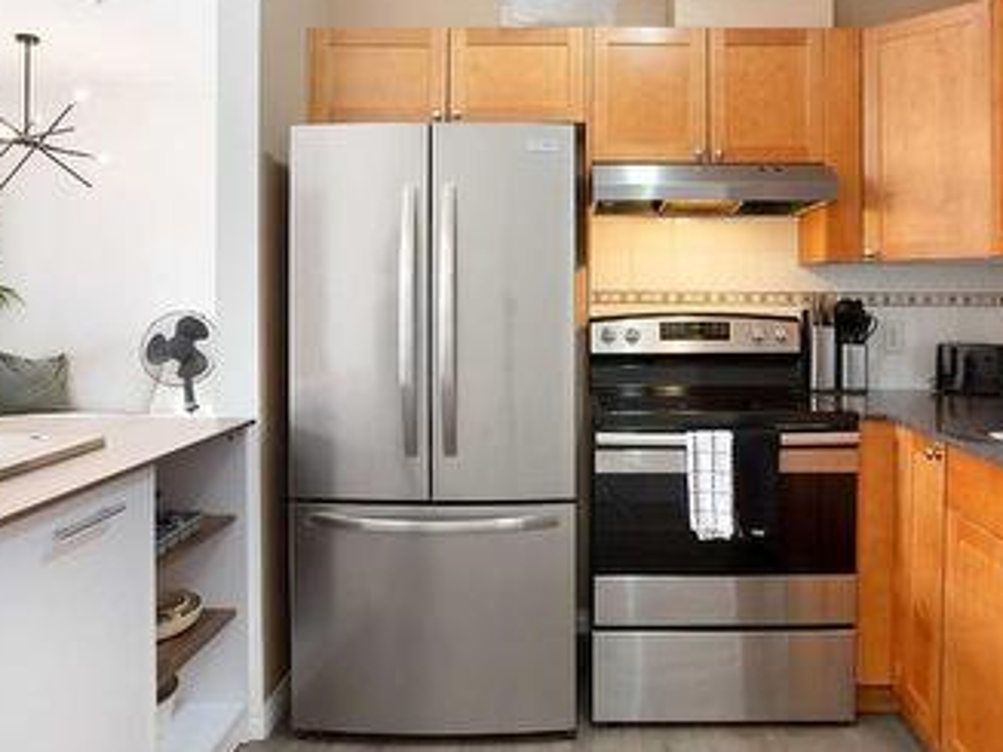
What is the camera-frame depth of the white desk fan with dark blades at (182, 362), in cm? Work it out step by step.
Edges: (177, 310), (177, 414)
Physical size across the view ≈ 33.2 cm
Size in pixels = 414 − 310 = 104 px
Focal length ≈ 790 px
Distance from the camera = focal length × physical size ÷ size in pixels = 790 × 33.2 ÷ 104 = 252.2 cm
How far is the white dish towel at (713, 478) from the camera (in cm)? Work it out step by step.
Edges: (709, 430), (710, 540)
Physical size across the view ≈ 31.0 cm
Size in pixels = √((710 − 709)² + (540 − 430)²) = 110 px
Distance from the camera = focal length × physical size ÷ size in pixels = 790 × 31.0 ÷ 110 = 222.6 cm
